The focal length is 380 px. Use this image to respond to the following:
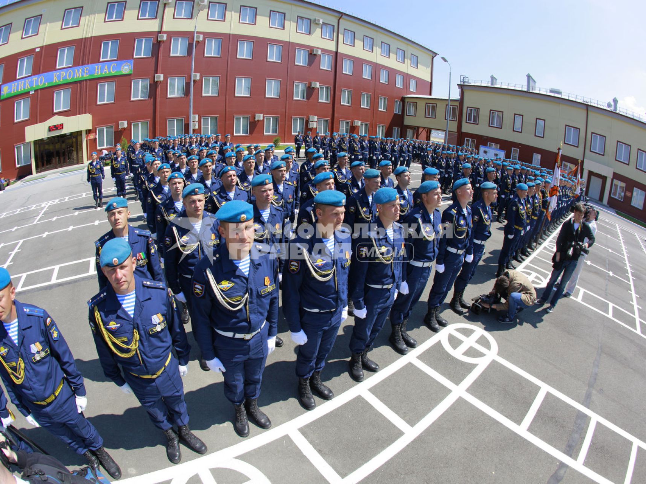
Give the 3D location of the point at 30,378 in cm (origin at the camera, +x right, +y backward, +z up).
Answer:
(-245, -305, -114)

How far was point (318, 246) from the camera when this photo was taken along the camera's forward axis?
4.04 metres

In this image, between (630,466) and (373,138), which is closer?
(630,466)

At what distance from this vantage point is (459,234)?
6.06m

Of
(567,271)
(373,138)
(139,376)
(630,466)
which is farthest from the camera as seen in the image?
(373,138)

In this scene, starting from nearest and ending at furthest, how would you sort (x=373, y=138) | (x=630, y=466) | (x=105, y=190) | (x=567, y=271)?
(x=630, y=466), (x=567, y=271), (x=105, y=190), (x=373, y=138)

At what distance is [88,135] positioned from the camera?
90.7ft

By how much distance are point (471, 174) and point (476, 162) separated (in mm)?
4249

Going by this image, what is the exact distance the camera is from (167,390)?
11.3ft

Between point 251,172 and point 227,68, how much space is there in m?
25.9

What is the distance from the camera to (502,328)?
664 centimetres

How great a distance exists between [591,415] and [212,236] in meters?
5.43

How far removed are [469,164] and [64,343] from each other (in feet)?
41.2

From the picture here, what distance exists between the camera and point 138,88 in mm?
28569

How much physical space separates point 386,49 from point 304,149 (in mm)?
19958

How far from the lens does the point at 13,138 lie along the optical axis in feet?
87.3

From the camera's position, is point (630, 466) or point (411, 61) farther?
point (411, 61)

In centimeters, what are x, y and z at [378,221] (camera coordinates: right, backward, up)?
(71, -491, 27)

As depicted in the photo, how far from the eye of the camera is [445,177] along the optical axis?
58.1ft

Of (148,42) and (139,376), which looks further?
(148,42)

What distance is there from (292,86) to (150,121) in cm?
1268

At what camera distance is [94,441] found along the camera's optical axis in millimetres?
3429

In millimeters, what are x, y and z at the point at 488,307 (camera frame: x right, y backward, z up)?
(2963, -6910, -1183)
